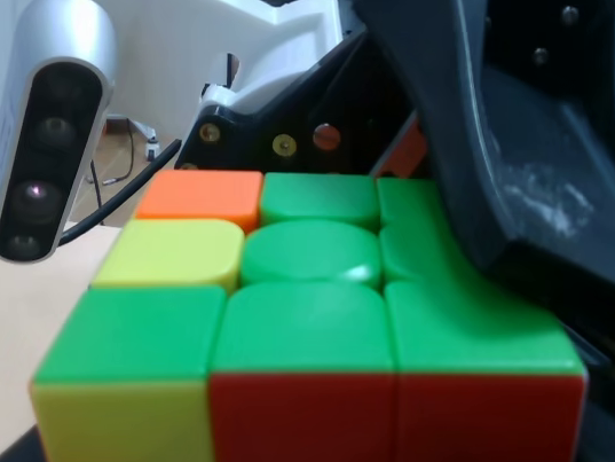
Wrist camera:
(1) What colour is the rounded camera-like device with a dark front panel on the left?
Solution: Silver with a black front
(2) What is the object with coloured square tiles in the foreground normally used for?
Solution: It is a puzzle that people twist and turn to make each side a single colour.
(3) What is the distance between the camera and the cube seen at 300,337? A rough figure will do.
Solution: approximately 0.07 m
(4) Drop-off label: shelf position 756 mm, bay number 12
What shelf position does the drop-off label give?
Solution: The label gives a shelf position of 756 mm.
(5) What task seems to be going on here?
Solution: Handling a puzzle cube
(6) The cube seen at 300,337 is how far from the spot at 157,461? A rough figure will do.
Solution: approximately 0.02 m
